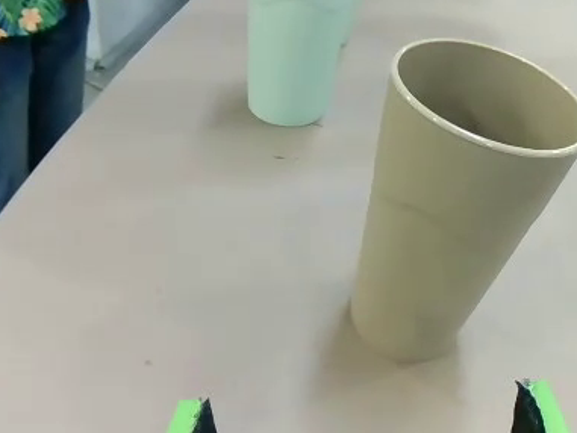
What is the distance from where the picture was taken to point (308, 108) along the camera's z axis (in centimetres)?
44.5

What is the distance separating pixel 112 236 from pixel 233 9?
1.222 feet

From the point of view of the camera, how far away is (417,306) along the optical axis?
256mm

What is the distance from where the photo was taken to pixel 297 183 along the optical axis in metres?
0.402

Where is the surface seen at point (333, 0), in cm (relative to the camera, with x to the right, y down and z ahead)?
(3.1, -15.5, 37.3)

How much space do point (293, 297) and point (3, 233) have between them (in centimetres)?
20.2

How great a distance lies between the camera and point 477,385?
292 millimetres

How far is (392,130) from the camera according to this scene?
0.210 metres

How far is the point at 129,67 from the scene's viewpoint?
50.4 centimetres

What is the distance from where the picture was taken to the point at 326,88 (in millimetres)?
446

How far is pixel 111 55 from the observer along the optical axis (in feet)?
7.691

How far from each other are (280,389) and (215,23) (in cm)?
43.6

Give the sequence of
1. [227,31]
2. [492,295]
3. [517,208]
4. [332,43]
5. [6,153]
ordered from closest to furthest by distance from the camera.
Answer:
[517,208] < [492,295] < [332,43] < [227,31] < [6,153]

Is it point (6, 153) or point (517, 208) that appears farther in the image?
point (6, 153)

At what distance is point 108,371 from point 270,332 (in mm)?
94

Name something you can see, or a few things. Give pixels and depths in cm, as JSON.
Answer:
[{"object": "tan cup", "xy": [467, 202], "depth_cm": 19.9}, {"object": "brown desk", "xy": [112, 261], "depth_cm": 33.3}]

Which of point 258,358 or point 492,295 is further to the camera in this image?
point 492,295

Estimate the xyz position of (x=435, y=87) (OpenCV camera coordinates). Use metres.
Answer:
(0.069, -0.062, 0.249)
